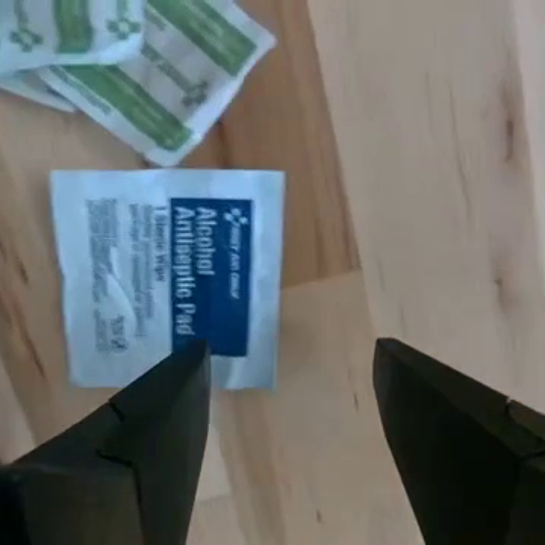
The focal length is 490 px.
What lateral direction should the gripper take to approach the alcohol-pad packet near x=20, y=35?
Options: left | right
left
Would the gripper be moving toward the white packet near x=168, y=233 if it traveled left?
Options: No | Yes
Yes
The white packet near x=168, y=233 won't move. To reach it, does the alcohol-pad packet near x=20, y=35 go up or down in the image?
Options: up | down
down
Moving the gripper 2.1 cm ahead, are its fingertips left short of the alcohol-pad packet near x=20, y=35?
Options: No | Yes
No
In the direction the gripper is pointing, would moving 2 cm take the fingertips beyond the white packet near x=168, y=233?
Options: Yes | No
Yes
